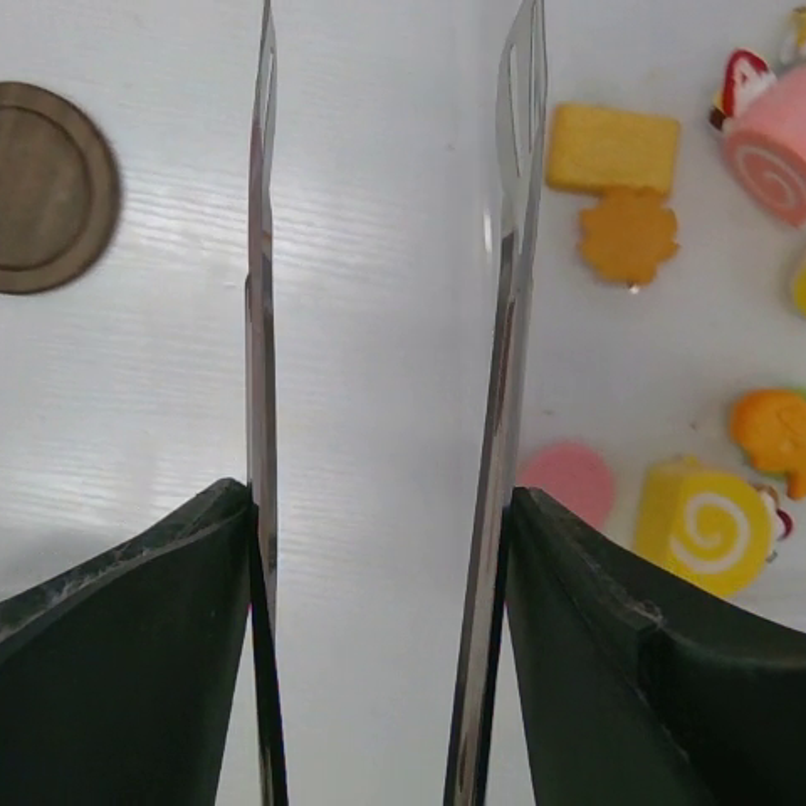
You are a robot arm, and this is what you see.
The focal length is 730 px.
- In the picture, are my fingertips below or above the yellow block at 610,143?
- In the picture, the fingertips are below the yellow block at 610,143.
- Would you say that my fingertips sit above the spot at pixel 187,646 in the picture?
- Yes.
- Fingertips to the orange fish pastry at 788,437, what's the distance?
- 9.5 in, roughly.
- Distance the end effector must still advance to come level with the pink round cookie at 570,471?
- 4.2 in forward.
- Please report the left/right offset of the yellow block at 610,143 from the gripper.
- Best guess: 3.8 in right.
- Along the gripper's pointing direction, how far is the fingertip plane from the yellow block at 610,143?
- I'd say 8.0 in.
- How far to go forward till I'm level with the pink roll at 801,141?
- Around 6.5 in forward.
